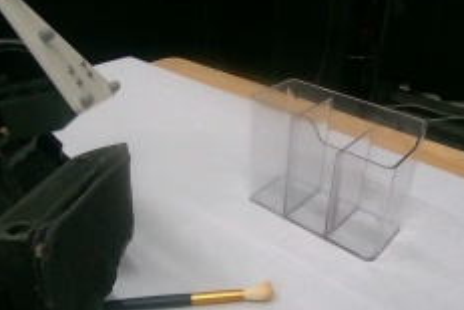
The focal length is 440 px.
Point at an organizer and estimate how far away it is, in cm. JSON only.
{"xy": [336, 149], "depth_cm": 31.6}
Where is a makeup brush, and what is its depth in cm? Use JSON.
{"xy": [258, 292], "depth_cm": 29.5}
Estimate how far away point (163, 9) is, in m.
1.54
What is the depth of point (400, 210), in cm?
34.4
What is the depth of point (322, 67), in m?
1.73
